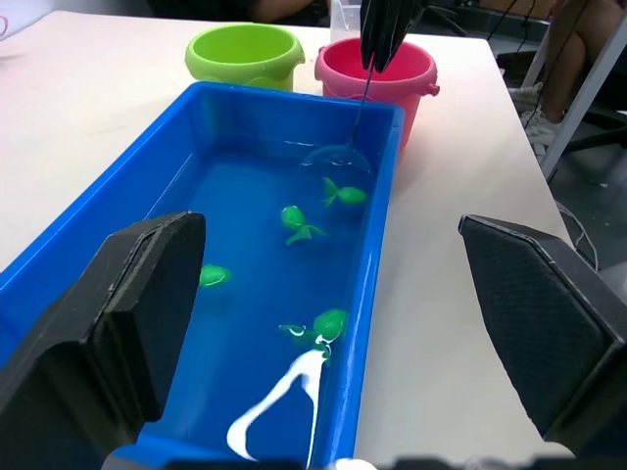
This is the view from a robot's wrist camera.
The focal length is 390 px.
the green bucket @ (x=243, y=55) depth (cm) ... 41.2
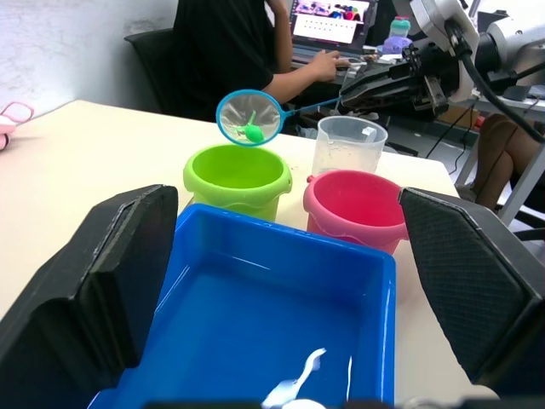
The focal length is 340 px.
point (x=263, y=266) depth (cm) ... 31.8
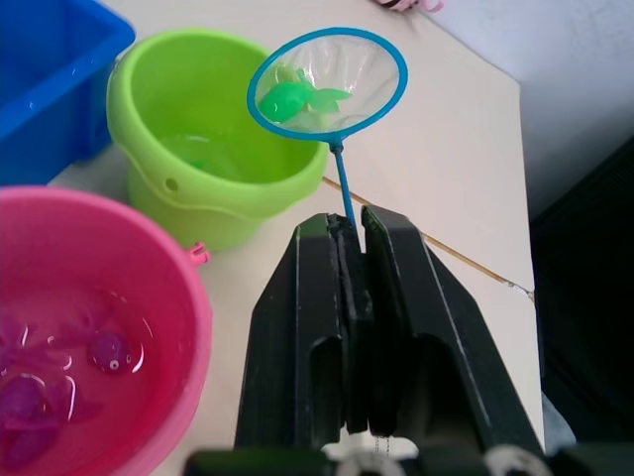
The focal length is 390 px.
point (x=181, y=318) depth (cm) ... 15.4
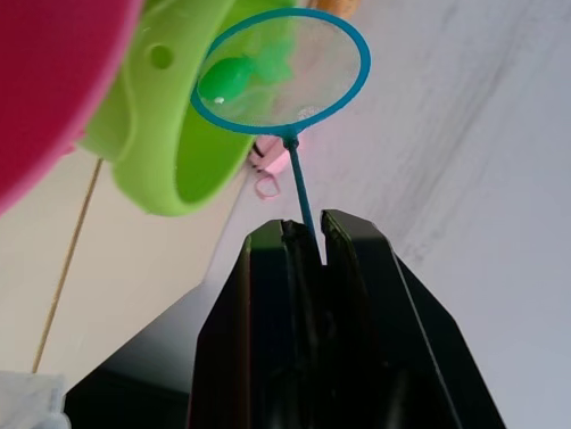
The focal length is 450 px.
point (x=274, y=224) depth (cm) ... 8.2
